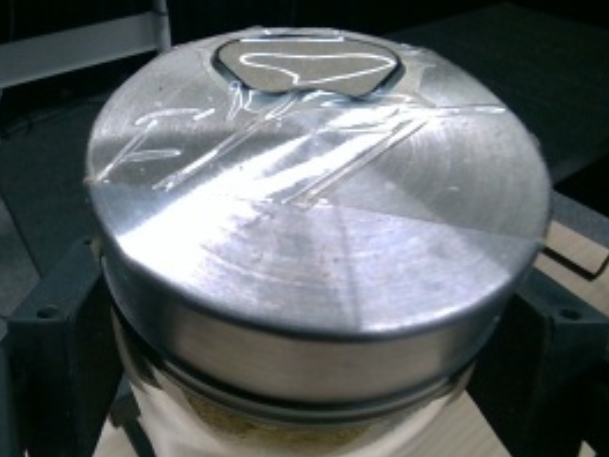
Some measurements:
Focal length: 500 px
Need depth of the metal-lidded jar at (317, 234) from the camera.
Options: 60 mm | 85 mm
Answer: 60 mm
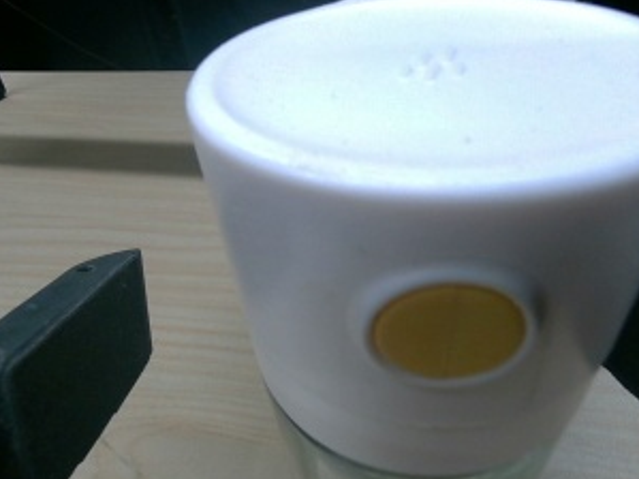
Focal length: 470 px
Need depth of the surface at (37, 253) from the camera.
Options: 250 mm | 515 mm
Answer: 250 mm
